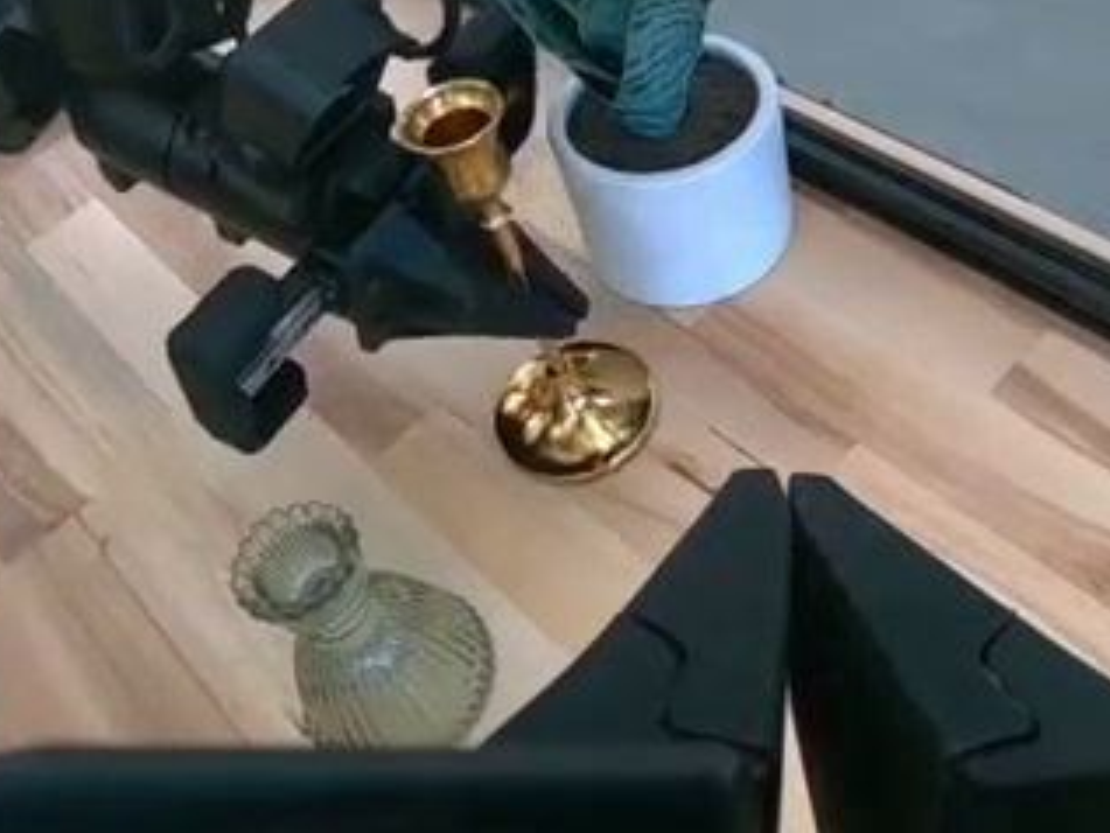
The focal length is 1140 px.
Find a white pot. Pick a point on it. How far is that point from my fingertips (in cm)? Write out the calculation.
Where the fingertips would meet: pixel (788, 519), depth ≈ 10.9 cm
White pot: pixel (688, 229), depth ≈ 46.7 cm
Ahead = object depth − fingertip depth = 46.7 − 10.9 = 35.8 cm
Right of the fingertips ≈ -0.6 cm
Down from the fingertips ≈ -5.8 cm
Straight-line distance = √(ahead² + right² + down²) = √(35.8² + (-0.6)² + (-5.8)²) = 36.3 cm
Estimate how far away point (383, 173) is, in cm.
36.9
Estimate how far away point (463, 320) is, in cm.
38.3
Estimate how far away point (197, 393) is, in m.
0.37
